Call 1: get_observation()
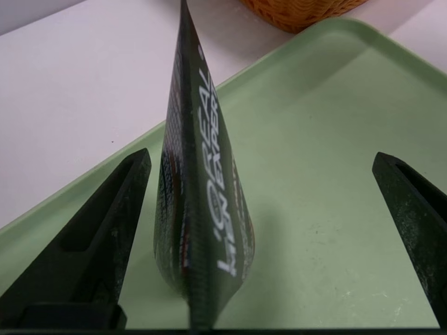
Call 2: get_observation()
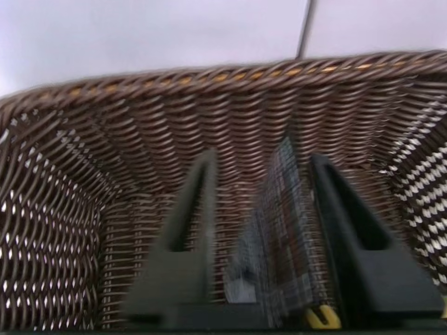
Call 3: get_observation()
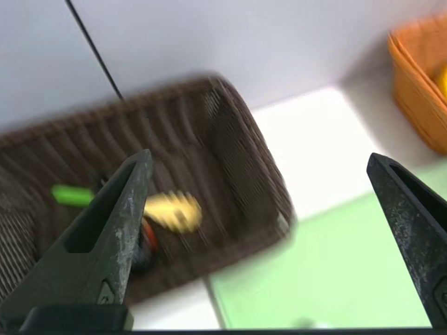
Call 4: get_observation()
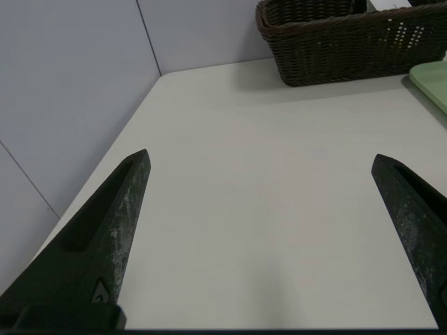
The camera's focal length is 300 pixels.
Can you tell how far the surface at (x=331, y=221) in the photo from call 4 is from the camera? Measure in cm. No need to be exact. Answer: roughly 25 centimeters
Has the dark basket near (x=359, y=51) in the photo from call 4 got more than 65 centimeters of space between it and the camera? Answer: no
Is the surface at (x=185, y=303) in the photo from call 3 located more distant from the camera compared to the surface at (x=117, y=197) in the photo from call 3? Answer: yes
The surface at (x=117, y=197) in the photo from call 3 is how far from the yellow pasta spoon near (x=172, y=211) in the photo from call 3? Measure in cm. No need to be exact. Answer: roughly 25 centimeters
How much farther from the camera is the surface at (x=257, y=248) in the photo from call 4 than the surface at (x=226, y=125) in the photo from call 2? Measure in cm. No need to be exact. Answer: 5 centimeters
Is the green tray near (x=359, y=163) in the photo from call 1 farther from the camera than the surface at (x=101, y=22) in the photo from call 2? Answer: yes
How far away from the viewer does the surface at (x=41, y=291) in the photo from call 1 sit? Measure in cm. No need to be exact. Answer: roughly 6 centimeters
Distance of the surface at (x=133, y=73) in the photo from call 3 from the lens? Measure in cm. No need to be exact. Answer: roughly 30 centimeters
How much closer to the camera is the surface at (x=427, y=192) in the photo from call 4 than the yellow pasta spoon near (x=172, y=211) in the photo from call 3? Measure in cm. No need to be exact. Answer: 25 centimeters
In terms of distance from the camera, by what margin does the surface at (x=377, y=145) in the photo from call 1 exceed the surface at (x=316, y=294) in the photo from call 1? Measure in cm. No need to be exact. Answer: roughly 5 centimeters
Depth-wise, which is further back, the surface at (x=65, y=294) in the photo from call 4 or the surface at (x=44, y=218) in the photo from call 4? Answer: the surface at (x=44, y=218) in the photo from call 4
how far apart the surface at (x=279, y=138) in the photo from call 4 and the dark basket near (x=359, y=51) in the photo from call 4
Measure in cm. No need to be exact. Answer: roughly 18 centimeters
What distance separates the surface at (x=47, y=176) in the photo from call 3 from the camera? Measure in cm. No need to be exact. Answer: roughly 35 centimeters
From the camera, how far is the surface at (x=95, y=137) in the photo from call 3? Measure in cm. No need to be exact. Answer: roughly 33 centimeters
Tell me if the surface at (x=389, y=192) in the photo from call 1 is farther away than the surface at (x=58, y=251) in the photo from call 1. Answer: yes
